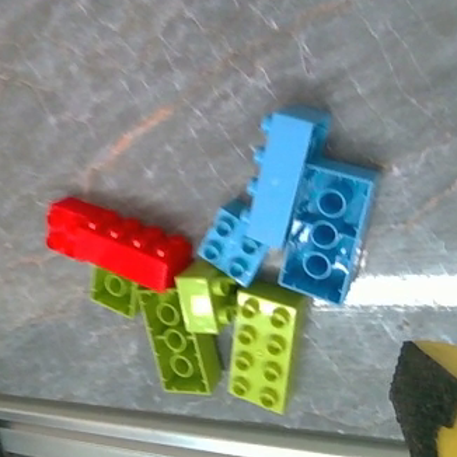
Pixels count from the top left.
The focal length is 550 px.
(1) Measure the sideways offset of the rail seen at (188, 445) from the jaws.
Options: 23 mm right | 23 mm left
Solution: 23 mm right
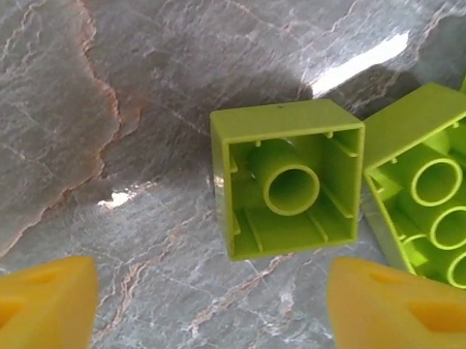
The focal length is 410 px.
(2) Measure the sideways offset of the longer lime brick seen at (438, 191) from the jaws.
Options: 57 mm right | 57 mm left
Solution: 57 mm right
